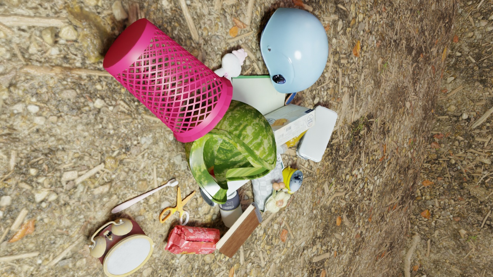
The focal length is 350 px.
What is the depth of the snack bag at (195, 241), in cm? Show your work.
Edges: (168, 236), (218, 240)
True size across the line of sight ≈ 14.0 cm
Size in the image = √((218 - 168)² + (240 - 236)²) = 50 px
Distance = focal length · true size / size in the image = 350 · 14.0 / 50 = 98.0 cm
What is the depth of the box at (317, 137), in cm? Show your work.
Edges: (328, 108), (306, 159)
True size across the line of sight ≈ 21.2 cm
Size in the image = √((328 - 306)² + (159 - 108)²) = 56 px
Distance = focal length · true size / size in the image = 350 · 21.2 / 56 = 132.5 cm
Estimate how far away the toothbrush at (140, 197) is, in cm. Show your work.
Edges: (111, 211), (176, 181)
True size across the line of sight ≈ 17.8 cm
Size in the image = √((176 - 111)² + (211 - 181)²) = 72 px
Distance = focal length · true size / size in the image = 350 · 17.8 / 72 = 86.5 cm
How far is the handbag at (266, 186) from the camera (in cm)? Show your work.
Edges: (281, 158), (254, 202)
True size across the line of sight ≈ 16.7 cm
Size in the image = √((281 - 254)² + (202 - 158)²) = 52 px
Distance = focal length · true size / size in the image = 350 · 16.7 / 52 = 112.4 cm
